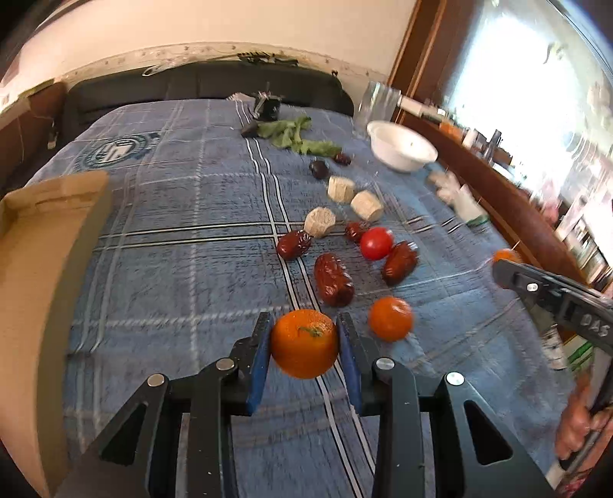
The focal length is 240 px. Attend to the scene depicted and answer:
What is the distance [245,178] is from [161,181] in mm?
98

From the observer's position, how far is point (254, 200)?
23.2 cm

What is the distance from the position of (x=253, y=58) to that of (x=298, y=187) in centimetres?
128.8

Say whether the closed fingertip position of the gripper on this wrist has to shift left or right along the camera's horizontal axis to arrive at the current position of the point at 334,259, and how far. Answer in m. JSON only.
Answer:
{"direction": "right", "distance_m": 0.022}

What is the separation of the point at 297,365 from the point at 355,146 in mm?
436

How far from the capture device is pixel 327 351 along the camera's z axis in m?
0.101

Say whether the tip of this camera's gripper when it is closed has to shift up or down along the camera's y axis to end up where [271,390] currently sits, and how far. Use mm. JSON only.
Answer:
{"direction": "down", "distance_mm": 41}

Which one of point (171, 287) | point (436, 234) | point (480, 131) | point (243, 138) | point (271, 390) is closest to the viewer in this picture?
point (271, 390)

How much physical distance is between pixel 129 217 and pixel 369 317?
0.231 metres

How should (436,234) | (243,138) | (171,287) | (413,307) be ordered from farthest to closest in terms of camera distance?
(243,138) > (436,234) > (413,307) > (171,287)

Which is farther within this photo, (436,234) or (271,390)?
(436,234)

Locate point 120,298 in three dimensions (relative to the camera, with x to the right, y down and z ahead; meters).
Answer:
(-0.129, 0.029, 0.126)

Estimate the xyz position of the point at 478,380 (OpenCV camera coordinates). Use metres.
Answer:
(0.151, 0.108, 0.143)

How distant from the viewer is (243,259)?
0.179 meters

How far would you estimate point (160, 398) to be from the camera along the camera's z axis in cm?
5.5

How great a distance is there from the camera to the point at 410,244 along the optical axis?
203 mm

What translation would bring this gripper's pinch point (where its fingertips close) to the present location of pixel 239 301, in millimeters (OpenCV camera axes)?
(-45, -5, 23)

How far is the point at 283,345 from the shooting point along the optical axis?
0.101 metres

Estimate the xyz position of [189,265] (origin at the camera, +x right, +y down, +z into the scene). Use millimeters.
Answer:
(-87, 6, 162)

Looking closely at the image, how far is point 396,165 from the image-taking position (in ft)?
1.267

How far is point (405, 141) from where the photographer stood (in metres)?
0.434

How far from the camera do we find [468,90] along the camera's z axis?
29.78 inches

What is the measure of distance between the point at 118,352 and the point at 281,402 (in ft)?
0.345

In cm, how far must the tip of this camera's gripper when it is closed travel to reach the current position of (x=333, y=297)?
3.3

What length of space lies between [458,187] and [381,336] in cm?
41.7

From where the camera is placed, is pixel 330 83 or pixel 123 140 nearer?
pixel 123 140
